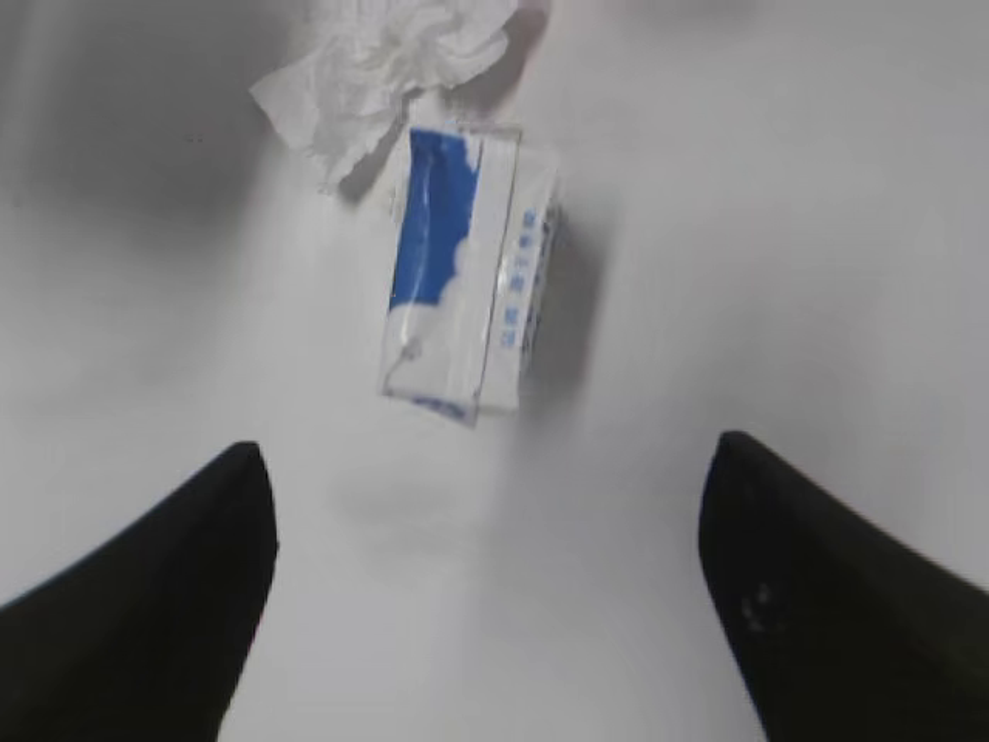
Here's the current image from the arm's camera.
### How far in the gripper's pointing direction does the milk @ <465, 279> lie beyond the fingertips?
68 millimetres.

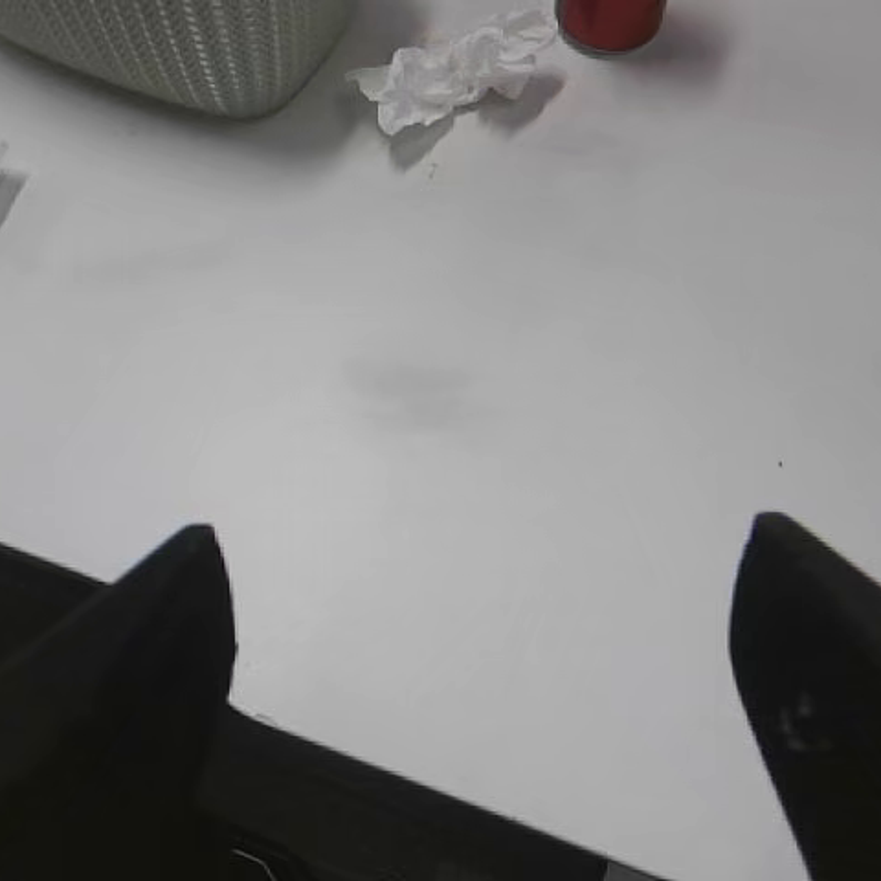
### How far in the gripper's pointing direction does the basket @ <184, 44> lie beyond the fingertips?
304 millimetres.

